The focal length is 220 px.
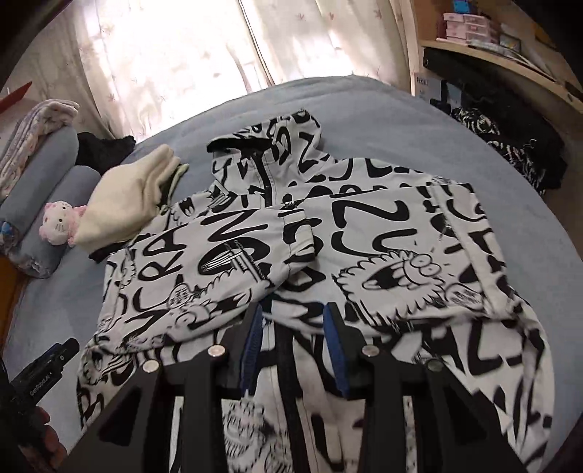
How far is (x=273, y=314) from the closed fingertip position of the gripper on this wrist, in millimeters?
105

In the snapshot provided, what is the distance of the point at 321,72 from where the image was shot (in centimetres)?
94.0

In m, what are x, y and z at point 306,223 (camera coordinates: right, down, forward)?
(0.019, -0.035, 0.288)

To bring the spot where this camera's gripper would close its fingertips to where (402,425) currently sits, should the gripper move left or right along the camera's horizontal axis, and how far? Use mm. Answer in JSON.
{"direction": "right", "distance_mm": 29}

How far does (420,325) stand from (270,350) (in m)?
0.154

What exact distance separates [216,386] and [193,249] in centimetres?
28.6

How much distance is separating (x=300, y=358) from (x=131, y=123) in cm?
153.5

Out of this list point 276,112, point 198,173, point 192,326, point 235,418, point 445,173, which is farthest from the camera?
point 276,112

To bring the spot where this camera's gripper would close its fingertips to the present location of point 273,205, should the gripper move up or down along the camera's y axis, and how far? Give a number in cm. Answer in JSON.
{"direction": "up", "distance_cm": 10.8}

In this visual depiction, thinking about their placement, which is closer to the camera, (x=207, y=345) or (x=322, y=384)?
(x=322, y=384)

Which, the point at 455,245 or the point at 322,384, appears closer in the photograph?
the point at 322,384

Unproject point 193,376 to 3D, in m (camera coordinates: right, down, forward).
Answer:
(-0.033, 0.043, 0.061)

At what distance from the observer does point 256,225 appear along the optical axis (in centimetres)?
31.2

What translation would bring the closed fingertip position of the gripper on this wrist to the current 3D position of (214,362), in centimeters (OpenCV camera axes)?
(-2.9, 0.4, -6.0)

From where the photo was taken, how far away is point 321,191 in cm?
35.0

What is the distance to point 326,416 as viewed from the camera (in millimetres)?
158

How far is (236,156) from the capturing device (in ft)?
1.493

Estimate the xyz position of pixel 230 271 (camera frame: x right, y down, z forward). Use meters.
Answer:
(-0.074, 0.026, 0.264)

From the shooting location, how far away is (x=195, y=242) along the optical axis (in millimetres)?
321

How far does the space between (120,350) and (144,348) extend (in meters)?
0.054

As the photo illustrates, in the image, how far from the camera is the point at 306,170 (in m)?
0.386

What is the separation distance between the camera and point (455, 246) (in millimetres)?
226

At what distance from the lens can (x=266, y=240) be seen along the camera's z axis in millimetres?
289

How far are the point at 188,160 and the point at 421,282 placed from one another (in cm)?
65.5

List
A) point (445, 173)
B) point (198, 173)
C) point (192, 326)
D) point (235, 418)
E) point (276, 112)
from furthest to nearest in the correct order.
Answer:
1. point (276, 112)
2. point (198, 173)
3. point (445, 173)
4. point (192, 326)
5. point (235, 418)

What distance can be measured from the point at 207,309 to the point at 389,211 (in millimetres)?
268

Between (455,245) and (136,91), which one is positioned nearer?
(455,245)
